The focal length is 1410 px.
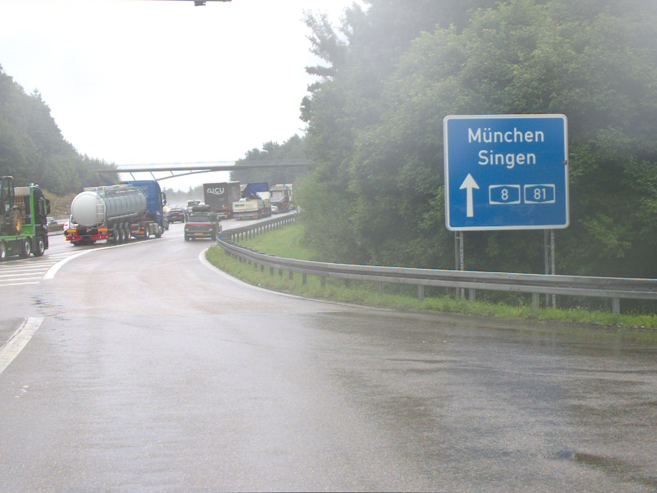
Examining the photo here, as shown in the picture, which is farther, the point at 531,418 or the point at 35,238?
the point at 35,238

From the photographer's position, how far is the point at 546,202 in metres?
28.1

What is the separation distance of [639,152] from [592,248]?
2.45 meters

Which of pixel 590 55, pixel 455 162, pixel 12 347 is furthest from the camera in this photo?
pixel 455 162

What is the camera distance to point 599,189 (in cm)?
3173

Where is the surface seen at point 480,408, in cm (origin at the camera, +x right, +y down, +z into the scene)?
(128, 135, 1181)

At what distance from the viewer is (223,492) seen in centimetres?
805

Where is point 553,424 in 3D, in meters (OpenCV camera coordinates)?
(1.75, 1.37, 10.94)

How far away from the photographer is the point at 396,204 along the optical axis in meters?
34.7

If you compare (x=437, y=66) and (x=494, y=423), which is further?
(x=437, y=66)

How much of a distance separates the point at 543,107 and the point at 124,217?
1977 inches

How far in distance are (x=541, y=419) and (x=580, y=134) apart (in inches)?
848

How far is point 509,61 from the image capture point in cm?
3316

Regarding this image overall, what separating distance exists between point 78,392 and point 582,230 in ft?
69.5

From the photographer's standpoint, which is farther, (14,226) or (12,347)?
(14,226)

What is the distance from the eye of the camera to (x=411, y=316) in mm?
24837

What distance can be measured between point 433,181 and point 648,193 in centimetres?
507

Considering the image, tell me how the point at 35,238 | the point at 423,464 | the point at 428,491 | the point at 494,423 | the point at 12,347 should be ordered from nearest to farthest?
1. the point at 428,491
2. the point at 423,464
3. the point at 494,423
4. the point at 12,347
5. the point at 35,238

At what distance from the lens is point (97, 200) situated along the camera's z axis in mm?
78347

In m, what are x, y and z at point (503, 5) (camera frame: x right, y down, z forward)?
(4.95, -6.76, 39.85)

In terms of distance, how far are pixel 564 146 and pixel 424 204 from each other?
21.4 ft

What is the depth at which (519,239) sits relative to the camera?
109 ft

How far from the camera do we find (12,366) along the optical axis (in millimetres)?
15234
